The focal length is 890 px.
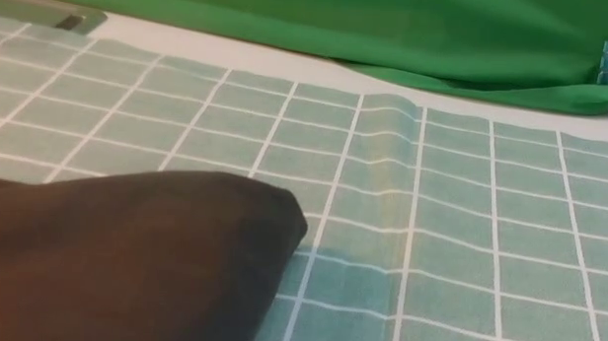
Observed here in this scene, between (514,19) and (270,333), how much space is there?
318 millimetres

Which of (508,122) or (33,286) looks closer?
(33,286)

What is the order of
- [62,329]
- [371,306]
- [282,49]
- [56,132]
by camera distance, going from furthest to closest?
[282,49] → [56,132] → [371,306] → [62,329]

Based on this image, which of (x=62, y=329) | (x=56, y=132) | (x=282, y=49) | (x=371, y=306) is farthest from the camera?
(x=282, y=49)

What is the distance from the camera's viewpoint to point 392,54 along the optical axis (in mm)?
602

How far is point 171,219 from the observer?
1.095 ft

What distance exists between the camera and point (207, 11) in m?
0.617

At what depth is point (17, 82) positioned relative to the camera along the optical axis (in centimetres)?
52.0

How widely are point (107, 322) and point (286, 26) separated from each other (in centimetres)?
36.2

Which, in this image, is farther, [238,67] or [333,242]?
[238,67]

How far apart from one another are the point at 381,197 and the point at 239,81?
0.144m

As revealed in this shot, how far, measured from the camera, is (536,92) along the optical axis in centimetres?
58.2

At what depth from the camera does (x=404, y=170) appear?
1.565 feet

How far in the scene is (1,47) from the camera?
1.827 ft

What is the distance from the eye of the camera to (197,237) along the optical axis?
32.8 cm

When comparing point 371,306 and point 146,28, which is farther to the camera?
point 146,28

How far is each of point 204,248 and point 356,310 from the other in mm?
77

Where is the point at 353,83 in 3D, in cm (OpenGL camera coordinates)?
(3.2, 5.6, -58.0)

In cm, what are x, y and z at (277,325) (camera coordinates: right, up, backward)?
(-1.1, -6.2, -35.4)

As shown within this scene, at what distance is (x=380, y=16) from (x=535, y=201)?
0.191 meters

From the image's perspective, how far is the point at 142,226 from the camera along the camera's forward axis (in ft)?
1.080

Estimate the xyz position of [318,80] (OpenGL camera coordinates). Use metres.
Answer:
(0.009, 0.057, -0.576)

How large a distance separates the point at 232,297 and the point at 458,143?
234 mm
